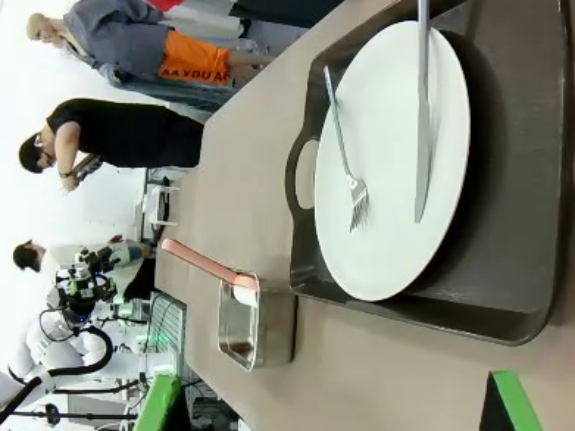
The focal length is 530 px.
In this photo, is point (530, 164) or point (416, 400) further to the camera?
point (416, 400)

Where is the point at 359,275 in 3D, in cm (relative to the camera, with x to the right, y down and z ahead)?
(6.6, 5.6, 48.9)

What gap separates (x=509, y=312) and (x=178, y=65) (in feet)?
10.434

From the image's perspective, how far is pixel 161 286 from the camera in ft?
8.812

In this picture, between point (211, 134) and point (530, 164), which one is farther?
point (211, 134)

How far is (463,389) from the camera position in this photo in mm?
369

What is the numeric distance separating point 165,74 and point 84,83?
1977 mm

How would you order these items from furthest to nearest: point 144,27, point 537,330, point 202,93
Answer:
point 202,93 → point 144,27 → point 537,330

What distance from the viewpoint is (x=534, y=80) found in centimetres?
33.6

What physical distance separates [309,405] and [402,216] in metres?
0.281

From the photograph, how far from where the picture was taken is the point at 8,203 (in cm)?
443.1

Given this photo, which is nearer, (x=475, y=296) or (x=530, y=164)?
(x=530, y=164)

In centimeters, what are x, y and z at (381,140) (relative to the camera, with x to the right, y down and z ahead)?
(8.8, -7.1, 49.6)

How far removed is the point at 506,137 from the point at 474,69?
0.243 ft

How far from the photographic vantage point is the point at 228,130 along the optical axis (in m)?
1.096

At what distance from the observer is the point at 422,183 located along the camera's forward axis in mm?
424

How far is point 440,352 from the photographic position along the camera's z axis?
1.320 feet

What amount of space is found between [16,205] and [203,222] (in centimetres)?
398.5

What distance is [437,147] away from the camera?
0.410 m

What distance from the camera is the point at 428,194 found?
0.421m

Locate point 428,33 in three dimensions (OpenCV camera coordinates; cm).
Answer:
(11.4, -15.3, 41.6)

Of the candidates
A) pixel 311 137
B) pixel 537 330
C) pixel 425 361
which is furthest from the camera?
pixel 311 137

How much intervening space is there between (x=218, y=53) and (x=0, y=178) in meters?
2.533
